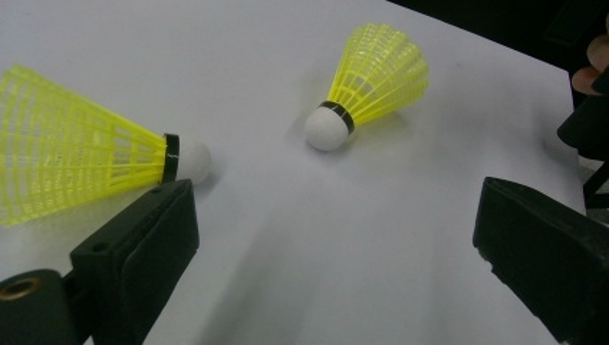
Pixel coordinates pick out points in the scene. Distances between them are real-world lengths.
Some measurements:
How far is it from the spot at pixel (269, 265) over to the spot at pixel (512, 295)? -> 129 mm
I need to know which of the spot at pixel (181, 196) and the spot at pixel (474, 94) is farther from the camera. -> It would be the spot at pixel (474, 94).
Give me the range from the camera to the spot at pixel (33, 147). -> 114 mm.
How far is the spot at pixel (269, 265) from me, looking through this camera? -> I'd estimate 149 mm.
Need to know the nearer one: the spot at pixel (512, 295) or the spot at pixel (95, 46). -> The spot at pixel (512, 295) is closer to the camera.
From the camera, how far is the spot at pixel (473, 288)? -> Roughly 162 mm.
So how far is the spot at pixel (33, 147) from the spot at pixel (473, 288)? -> approx 206 mm
